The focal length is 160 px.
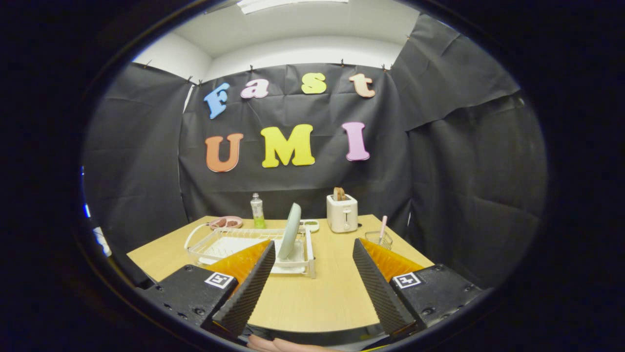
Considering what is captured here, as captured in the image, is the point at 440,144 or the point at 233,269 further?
the point at 440,144

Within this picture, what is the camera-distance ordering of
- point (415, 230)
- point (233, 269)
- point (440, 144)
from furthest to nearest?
point (415, 230)
point (440, 144)
point (233, 269)

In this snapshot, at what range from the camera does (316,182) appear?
3.519 ft

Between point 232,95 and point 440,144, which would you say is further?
point 232,95

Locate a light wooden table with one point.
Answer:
(317, 293)

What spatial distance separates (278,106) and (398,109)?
948 mm

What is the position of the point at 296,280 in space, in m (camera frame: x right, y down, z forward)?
(-0.058, 0.330, 0.355)

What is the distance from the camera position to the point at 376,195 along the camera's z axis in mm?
1088

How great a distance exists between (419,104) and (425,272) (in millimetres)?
1143

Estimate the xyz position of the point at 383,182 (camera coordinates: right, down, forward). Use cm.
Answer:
(48.4, 2.2, 107.7)

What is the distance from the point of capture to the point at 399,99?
1.002 meters

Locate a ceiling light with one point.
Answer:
(288, 5)

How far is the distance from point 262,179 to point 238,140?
39.3 cm

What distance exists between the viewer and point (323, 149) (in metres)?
1.074

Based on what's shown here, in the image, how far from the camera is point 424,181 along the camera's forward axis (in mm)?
878

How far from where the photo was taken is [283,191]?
3.490 ft

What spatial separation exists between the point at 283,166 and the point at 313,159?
216mm

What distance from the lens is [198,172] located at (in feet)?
3.195

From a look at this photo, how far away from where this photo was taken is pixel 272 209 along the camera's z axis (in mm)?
1060
